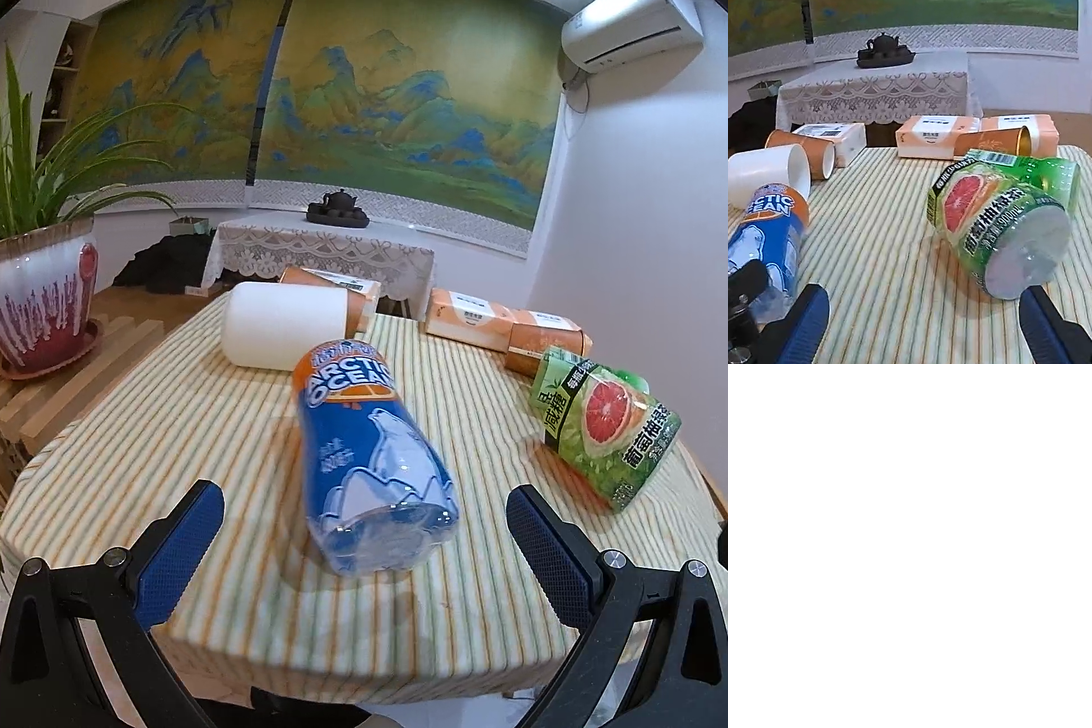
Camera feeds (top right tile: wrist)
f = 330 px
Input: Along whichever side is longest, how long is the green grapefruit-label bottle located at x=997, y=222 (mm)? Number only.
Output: 121
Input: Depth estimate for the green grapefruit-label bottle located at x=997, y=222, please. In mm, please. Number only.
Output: 210
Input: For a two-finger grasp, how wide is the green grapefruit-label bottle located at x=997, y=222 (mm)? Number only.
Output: 73
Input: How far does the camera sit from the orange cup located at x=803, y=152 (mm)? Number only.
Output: 399
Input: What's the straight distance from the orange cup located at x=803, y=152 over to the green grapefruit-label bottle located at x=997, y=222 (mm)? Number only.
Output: 284
